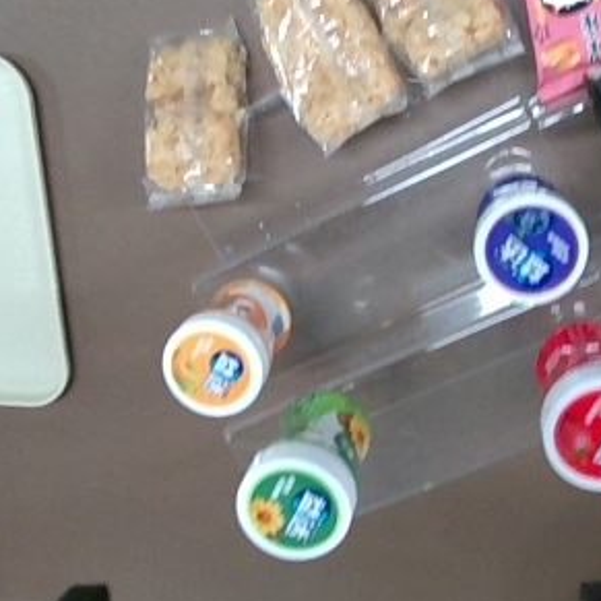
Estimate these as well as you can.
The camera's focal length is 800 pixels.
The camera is 21.7 inches above the tabletop.
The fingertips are 16.5 inches off the tabletop.
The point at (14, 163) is 0.0 inches above the tabletop.
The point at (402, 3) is 1.5 inches above the tabletop.
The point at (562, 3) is 2.7 inches above the tabletop.
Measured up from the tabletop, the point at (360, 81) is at 2.0 inches.
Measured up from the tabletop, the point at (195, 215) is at 0.0 inches.
